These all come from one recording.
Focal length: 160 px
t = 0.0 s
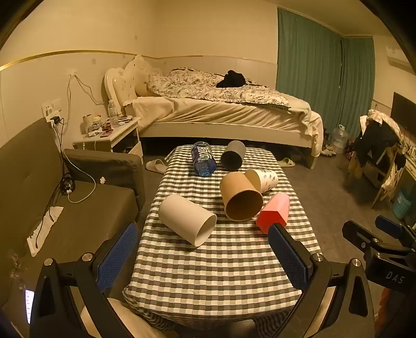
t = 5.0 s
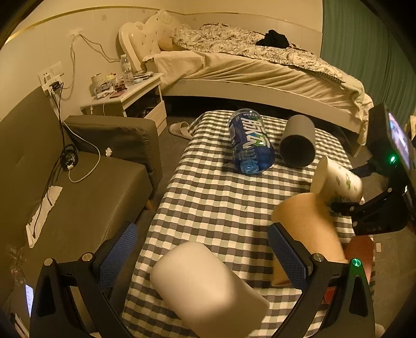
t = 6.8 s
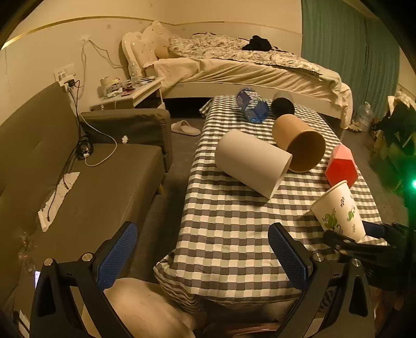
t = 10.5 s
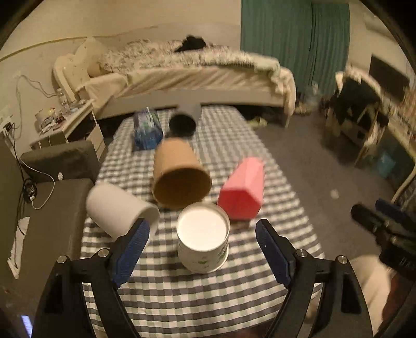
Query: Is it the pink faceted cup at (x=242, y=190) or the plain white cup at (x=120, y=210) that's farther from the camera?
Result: The pink faceted cup.
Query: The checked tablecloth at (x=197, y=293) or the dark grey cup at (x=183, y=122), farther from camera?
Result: The dark grey cup.
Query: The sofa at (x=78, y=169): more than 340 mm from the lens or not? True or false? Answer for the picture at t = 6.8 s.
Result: True.
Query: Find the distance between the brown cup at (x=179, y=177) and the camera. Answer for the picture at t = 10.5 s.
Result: 291 mm.
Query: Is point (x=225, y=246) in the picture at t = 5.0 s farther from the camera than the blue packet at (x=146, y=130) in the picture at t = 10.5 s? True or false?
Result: False.
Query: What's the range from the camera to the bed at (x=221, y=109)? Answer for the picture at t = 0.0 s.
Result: 1267 mm.
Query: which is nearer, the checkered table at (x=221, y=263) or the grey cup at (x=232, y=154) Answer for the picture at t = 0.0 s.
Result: The checkered table.
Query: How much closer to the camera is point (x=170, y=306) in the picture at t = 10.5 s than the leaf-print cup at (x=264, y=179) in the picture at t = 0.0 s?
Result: 228 mm.
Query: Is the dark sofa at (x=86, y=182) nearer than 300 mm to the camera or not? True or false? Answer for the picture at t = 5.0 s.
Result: False.
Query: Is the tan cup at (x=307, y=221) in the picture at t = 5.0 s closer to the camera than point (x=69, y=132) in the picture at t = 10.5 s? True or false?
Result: True.
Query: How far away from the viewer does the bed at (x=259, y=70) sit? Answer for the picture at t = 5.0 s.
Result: 848 mm.
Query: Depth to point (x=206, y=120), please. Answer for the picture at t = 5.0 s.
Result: 363 mm.
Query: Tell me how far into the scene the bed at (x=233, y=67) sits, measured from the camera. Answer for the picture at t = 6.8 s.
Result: 1030 mm.
